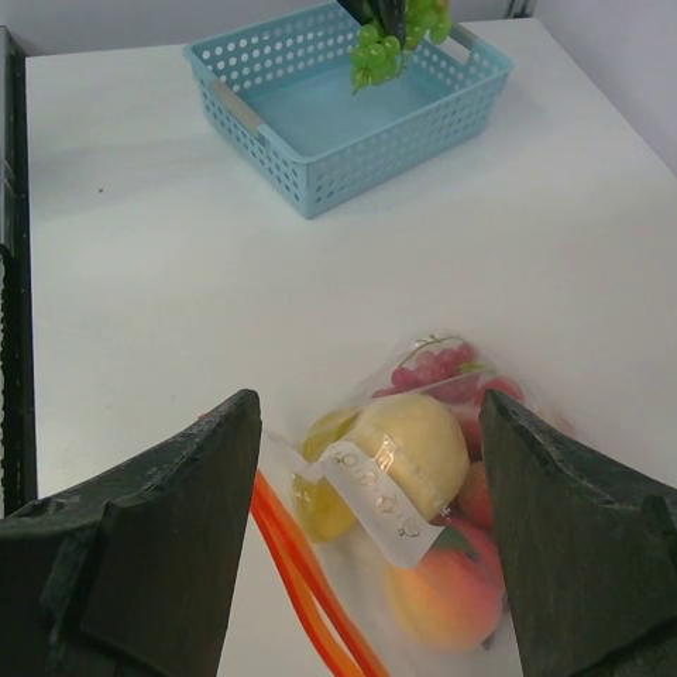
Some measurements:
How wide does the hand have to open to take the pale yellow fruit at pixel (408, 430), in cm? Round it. 7cm.
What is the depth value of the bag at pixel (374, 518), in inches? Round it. 12in.
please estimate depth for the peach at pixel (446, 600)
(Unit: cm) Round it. 31cm.
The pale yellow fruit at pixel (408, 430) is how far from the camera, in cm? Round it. 32cm.
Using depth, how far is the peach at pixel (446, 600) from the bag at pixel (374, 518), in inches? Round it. 3in.
